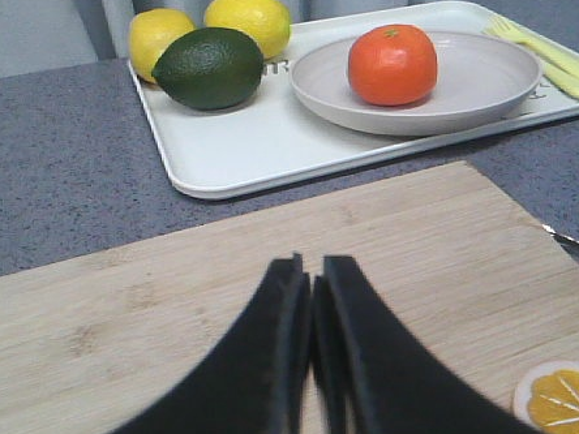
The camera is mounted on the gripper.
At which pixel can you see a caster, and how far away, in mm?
I don't see any caster in this image.
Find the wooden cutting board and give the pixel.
(155, 310)
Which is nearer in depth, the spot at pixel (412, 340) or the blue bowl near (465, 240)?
I'd need a view that shows the blue bowl, and this one doesn't.
